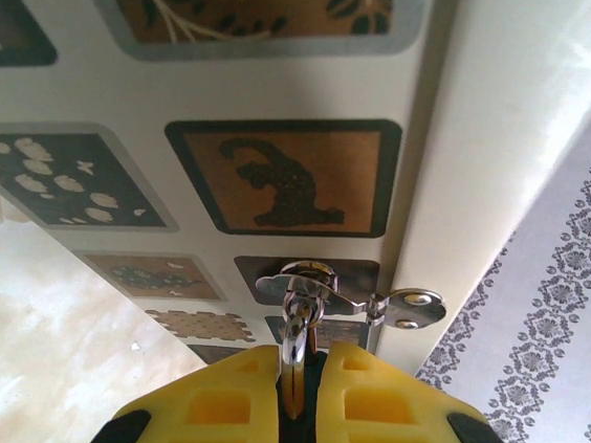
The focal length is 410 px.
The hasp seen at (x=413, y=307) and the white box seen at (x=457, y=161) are 39 millimeters apart.
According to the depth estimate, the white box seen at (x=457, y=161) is 47 millimeters from the camera.
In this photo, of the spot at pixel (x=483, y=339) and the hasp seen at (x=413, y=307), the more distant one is the spot at pixel (x=483, y=339).
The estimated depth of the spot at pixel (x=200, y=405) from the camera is 69 millimeters.
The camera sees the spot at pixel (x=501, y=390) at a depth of 672 millimeters.
